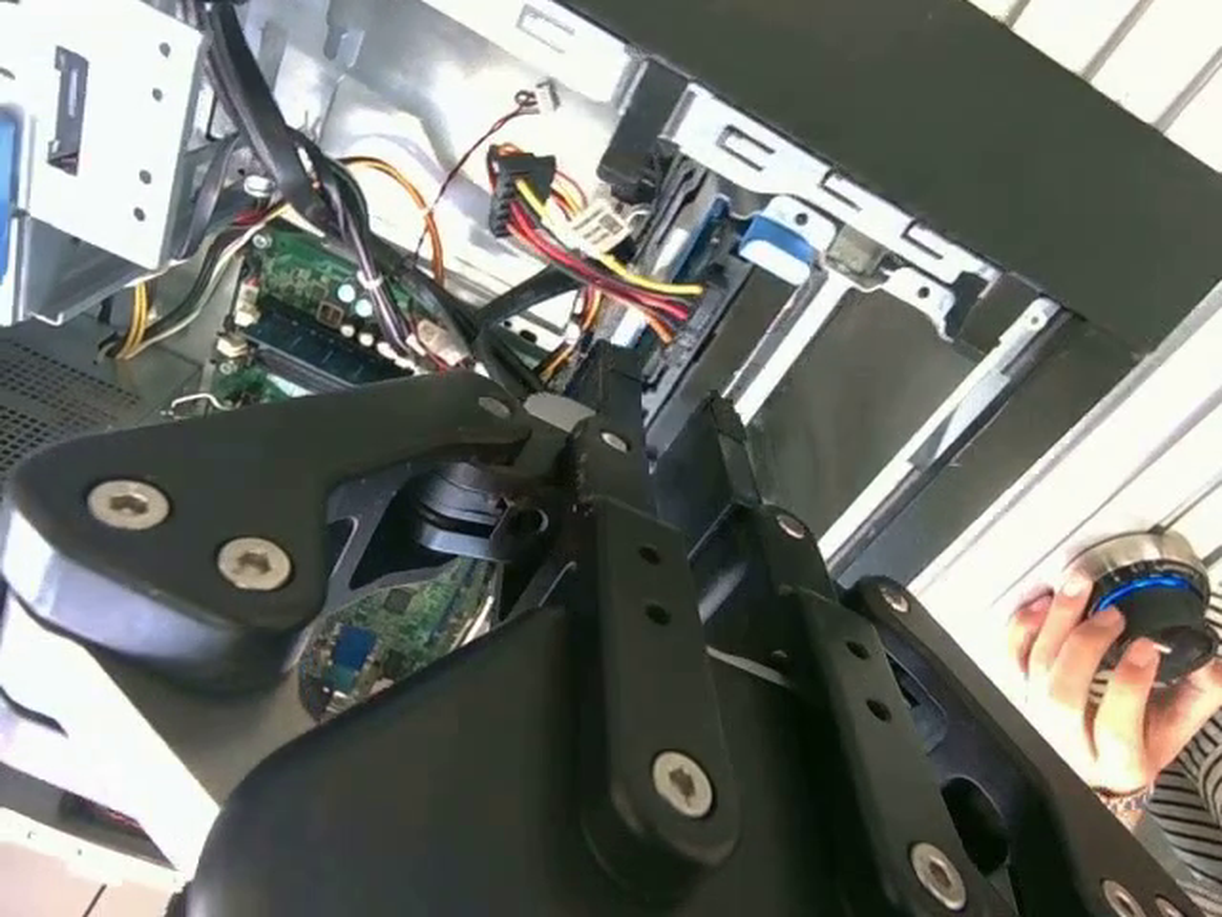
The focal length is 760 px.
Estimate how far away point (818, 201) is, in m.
0.163
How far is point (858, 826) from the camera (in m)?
0.069
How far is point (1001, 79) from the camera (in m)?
0.144
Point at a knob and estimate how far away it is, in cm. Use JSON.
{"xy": [1148, 574], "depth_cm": 39.5}
